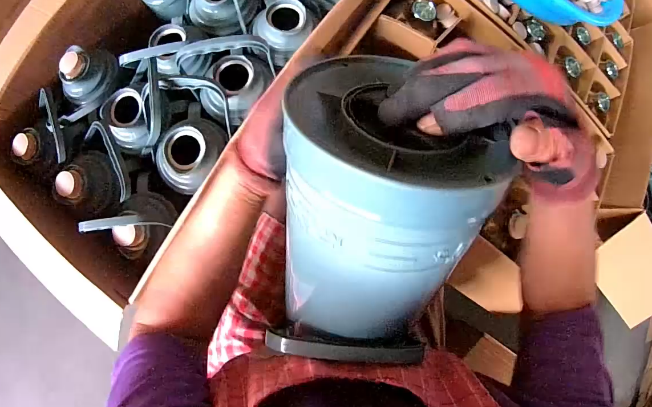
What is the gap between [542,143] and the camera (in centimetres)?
14.9

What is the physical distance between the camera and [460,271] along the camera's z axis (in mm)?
652

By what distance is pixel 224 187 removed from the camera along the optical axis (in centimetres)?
29.4

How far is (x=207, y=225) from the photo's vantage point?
0.291m

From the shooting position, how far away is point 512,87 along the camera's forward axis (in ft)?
0.510

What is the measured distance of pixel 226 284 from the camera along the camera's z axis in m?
0.311

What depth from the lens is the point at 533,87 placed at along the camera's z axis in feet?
0.504

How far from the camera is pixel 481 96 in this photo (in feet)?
0.519
